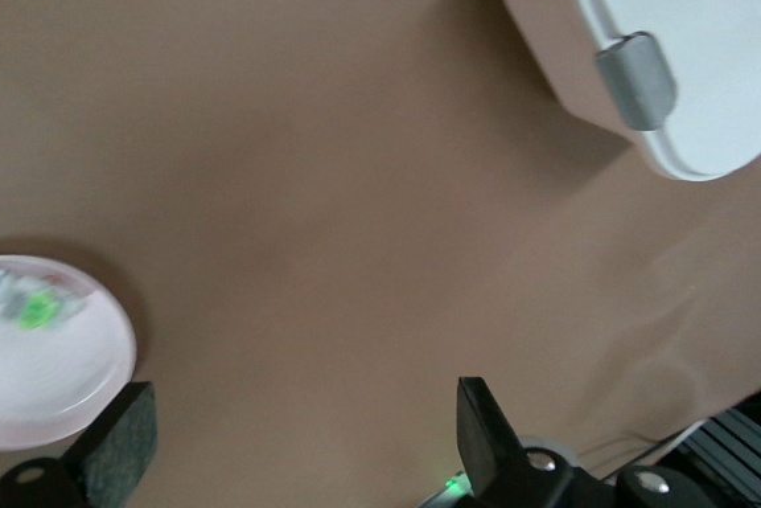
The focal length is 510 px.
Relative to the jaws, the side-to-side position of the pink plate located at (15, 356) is 27.3 centimeters to the left.
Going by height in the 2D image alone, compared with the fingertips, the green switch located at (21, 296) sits higher.
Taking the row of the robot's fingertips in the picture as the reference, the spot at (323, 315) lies above it.
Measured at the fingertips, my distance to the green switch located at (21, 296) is 33.3 centimeters.
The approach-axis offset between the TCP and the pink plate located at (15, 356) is 26.5 centimeters.
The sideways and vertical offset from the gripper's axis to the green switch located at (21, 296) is 24.0 centimeters to the left and 3.6 centimeters down.
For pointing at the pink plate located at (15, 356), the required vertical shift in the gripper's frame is down.
